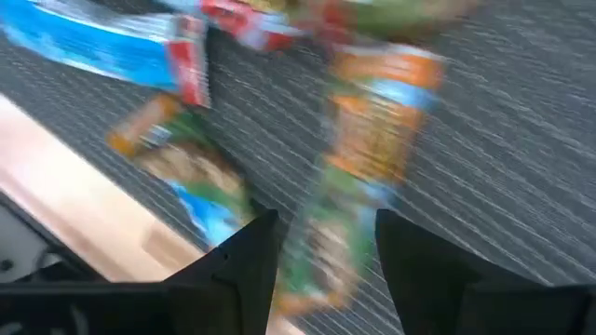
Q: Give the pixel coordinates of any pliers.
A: no pliers in view
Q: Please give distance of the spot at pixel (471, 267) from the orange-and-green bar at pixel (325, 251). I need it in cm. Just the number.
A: 8.7
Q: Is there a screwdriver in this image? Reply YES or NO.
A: NO
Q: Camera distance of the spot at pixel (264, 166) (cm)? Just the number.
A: 15.5
